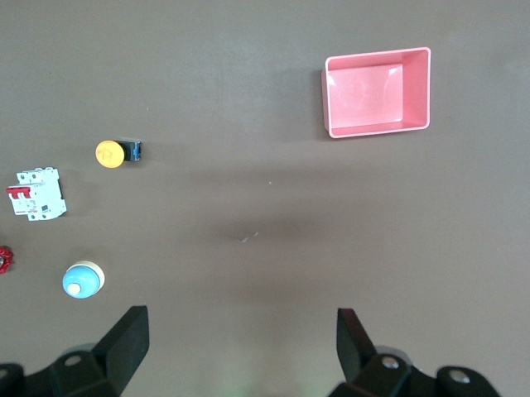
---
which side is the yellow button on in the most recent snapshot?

left

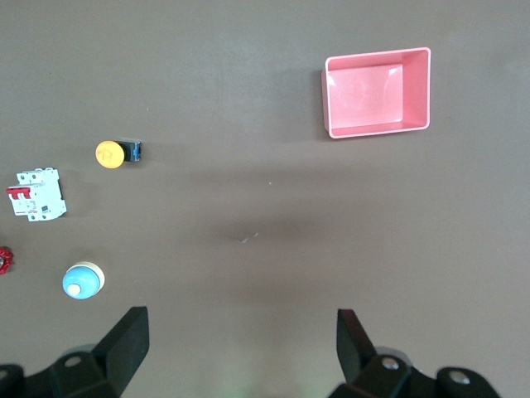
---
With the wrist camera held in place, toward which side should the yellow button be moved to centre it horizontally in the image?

right

